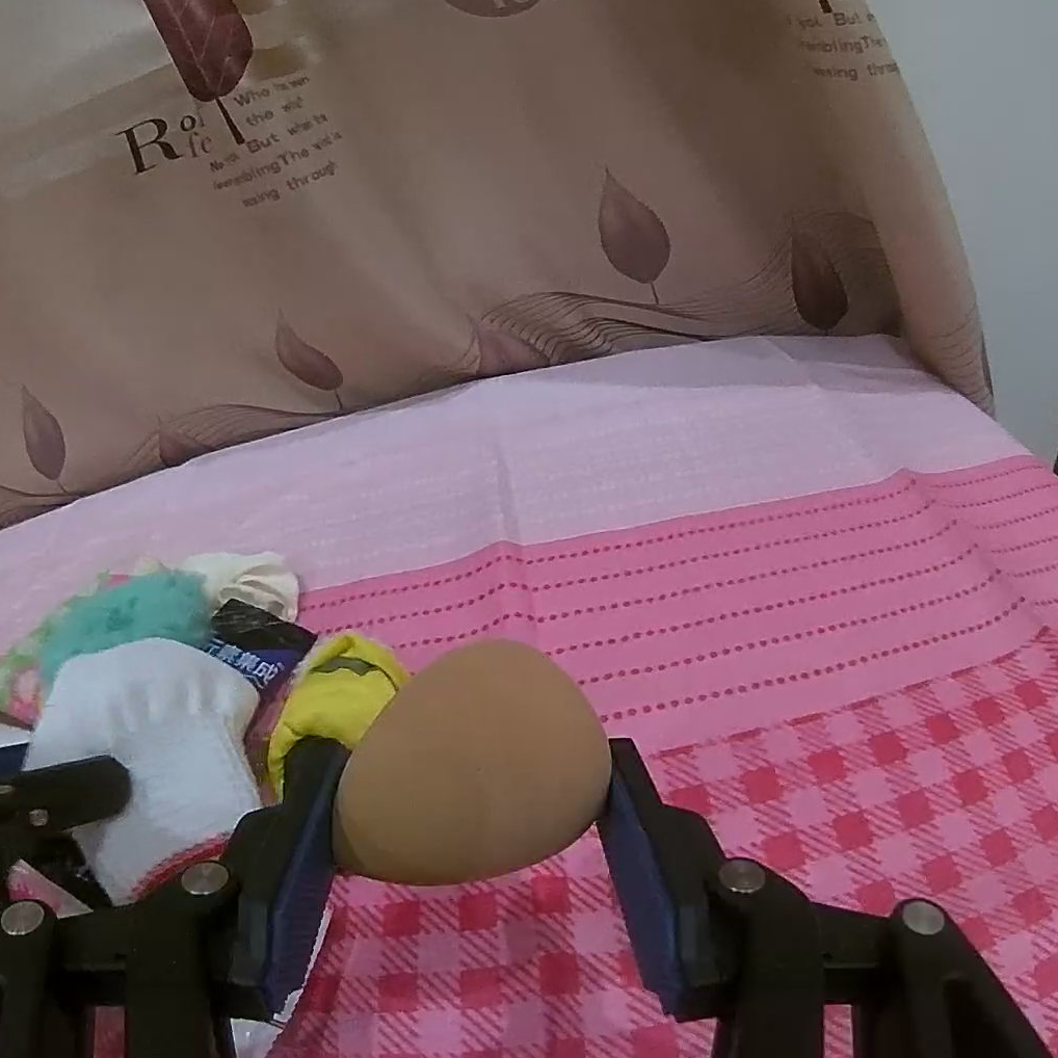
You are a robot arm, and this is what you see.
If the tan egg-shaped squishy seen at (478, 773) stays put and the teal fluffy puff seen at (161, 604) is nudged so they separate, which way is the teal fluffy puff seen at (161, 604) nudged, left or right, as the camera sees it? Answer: left
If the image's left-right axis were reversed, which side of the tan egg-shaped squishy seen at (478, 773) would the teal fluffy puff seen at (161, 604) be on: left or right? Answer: right
